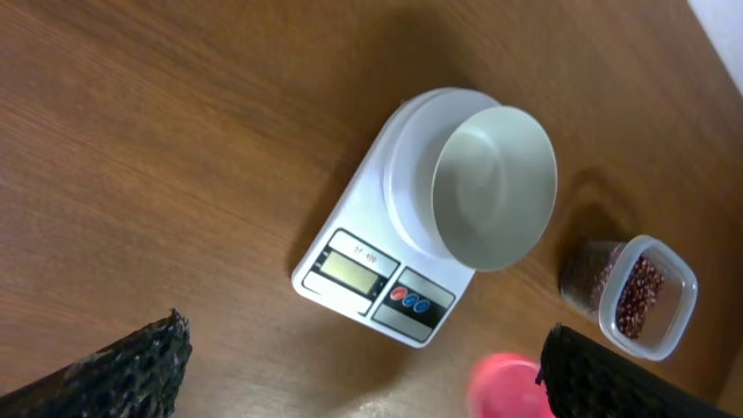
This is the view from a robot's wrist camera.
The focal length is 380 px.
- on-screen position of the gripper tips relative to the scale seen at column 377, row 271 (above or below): below
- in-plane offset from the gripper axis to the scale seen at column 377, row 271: right: 0.5 cm and down: 11.3 cm
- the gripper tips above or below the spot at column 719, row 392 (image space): above
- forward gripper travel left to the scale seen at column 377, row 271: 19.0 cm
